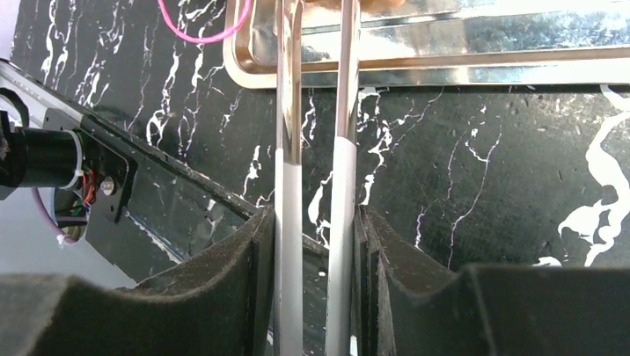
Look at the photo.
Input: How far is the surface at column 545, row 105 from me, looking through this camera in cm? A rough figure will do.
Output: 19 cm
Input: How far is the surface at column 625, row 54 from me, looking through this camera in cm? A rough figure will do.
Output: 17 cm
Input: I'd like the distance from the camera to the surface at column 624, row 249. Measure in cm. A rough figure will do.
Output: 17 cm
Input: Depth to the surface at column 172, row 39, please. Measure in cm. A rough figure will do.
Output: 36 cm
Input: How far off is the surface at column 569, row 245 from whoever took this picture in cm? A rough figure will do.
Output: 18 cm
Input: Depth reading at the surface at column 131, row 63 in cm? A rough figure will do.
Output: 40 cm
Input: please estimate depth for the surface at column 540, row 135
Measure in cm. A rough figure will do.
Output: 19 cm
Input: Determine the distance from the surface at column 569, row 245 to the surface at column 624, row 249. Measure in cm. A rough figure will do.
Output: 2 cm
